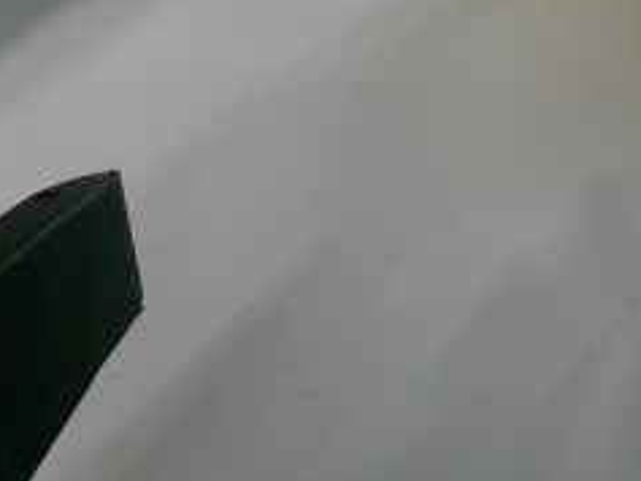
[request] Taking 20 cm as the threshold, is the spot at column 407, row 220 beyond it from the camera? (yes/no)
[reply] No
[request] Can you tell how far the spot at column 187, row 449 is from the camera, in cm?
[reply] 11.9 cm
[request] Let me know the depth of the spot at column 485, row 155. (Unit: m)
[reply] 0.133 m
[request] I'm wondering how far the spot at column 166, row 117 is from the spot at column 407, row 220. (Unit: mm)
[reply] 68 mm
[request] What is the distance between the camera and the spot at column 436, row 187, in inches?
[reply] 5.2 in
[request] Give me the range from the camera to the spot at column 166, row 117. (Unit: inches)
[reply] 6.0 in
